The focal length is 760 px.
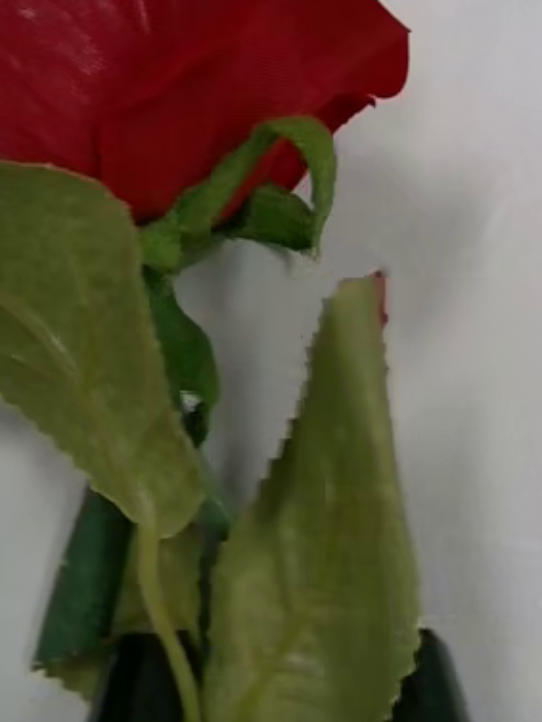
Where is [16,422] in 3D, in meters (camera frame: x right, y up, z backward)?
(-0.040, -0.010, -0.121)

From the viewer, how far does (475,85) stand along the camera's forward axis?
0.423 feet

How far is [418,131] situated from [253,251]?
0.036 metres

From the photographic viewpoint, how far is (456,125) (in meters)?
0.128

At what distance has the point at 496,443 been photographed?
118 millimetres

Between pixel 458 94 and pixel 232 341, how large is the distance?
0.059 m

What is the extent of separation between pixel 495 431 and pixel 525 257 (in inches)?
1.15

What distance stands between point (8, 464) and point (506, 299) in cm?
8.3

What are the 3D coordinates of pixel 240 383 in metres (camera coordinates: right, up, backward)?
(-0.005, -0.003, -0.121)

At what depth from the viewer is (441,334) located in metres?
0.121

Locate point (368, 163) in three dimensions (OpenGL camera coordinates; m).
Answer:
(0.017, 0.034, -0.127)

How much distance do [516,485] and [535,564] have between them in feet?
0.037

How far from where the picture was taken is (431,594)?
0.114 meters

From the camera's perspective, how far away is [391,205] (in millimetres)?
125

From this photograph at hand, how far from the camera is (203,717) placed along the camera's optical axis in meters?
0.093

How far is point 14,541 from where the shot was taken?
11.7 cm

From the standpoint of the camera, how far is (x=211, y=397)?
11.8 cm
